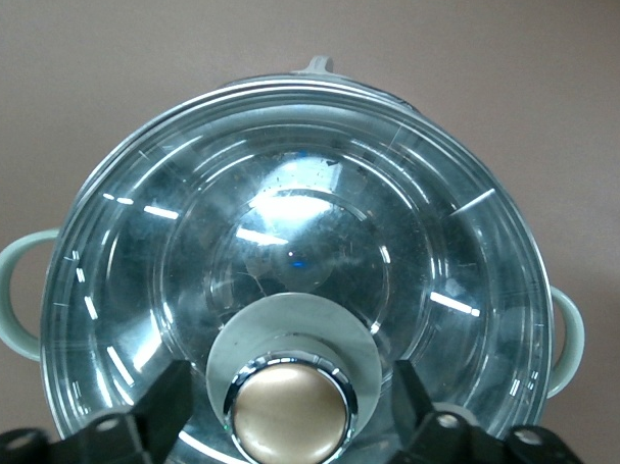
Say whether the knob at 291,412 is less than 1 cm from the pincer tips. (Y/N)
N

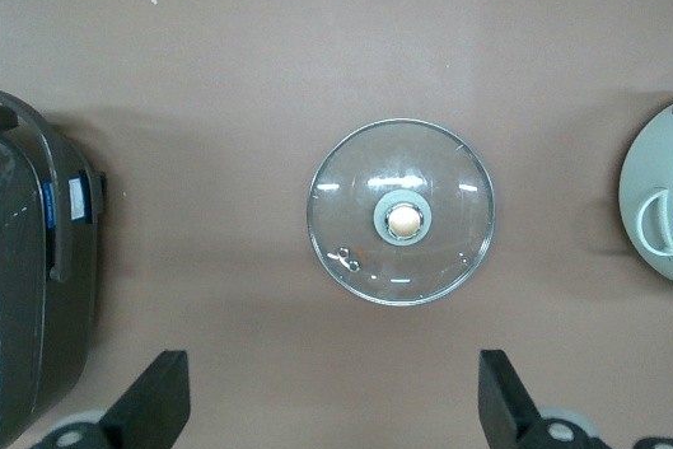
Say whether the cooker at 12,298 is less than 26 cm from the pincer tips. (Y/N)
N

